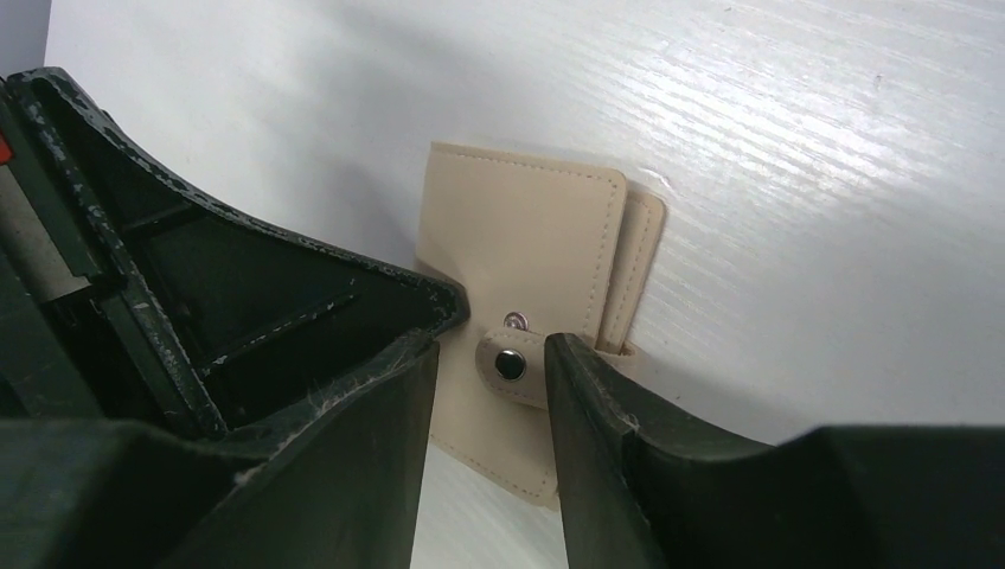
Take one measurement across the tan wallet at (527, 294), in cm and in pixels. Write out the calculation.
True size ≈ 11.0 cm
Edge pixels: (495, 481), (551, 160)
Apparent size = sqrt((551 - 495)^2 + (481 - 160)^2) = 326 px
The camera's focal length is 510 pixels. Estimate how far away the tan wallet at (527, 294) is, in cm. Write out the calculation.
Depth = focal length * true size / apparent size = 510 * 11.0 / 326 = 17.2 cm
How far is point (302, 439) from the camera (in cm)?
7.1
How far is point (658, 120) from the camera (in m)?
0.145
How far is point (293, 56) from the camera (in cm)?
22.9
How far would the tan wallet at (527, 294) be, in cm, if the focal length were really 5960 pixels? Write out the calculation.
Depth = focal length * true size / apparent size = 5960 * 11.0 / 326 = 201.1 cm
